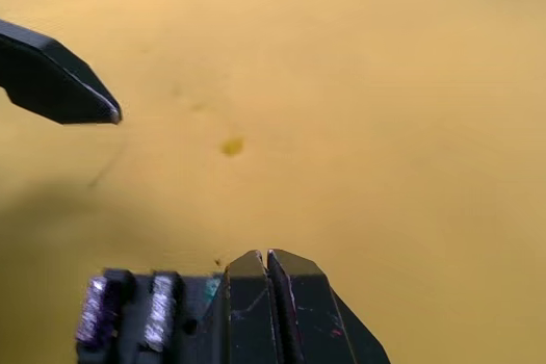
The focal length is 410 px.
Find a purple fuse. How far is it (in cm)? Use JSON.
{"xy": [95, 329], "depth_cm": 11.4}
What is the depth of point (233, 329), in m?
0.066
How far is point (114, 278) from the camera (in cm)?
12.6
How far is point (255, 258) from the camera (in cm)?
9.9
